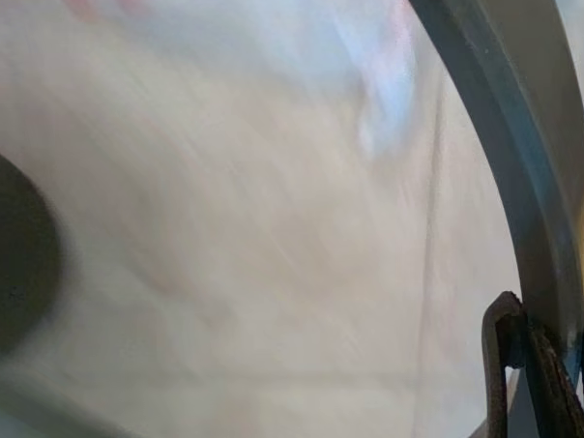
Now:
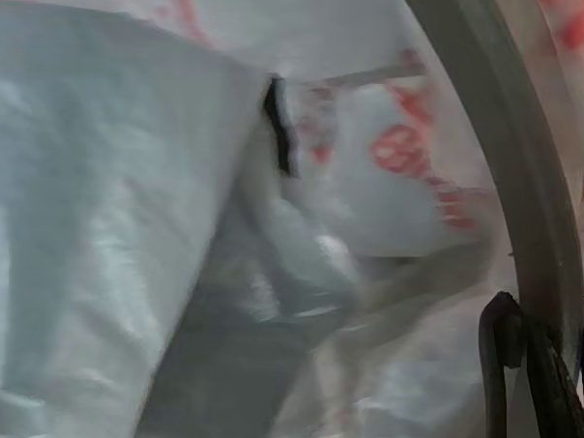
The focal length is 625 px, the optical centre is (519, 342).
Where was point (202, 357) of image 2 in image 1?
out of view
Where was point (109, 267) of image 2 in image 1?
out of view
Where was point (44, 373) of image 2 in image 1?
out of view
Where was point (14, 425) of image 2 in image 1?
out of view
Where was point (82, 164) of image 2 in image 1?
out of view
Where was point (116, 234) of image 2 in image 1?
out of view
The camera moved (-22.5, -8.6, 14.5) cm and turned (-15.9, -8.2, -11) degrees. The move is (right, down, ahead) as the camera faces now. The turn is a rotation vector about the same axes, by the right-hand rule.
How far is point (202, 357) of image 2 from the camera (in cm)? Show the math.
Same point in image 1: out of view, so can't triangulate
Depth ≈ 21.4 cm
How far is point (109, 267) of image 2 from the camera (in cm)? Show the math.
Same point in image 1: out of view, so can't triangulate
Depth ≈ 19.1 cm
